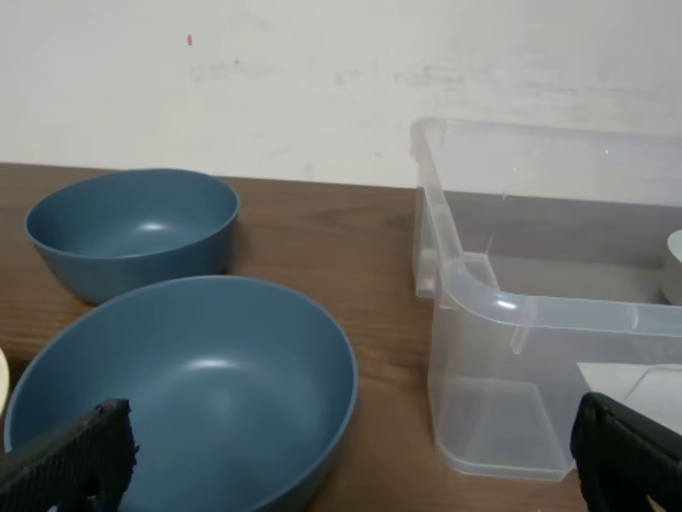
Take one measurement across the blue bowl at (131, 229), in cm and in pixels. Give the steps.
Physical size ≈ 15.6 cm
Edges: (41, 254), (239, 204)
Apparent size = √((239 − 41)² + (254 − 204)²) = 204 px
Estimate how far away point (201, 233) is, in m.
0.461
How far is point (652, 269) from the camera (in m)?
0.462
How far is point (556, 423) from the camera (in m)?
0.236
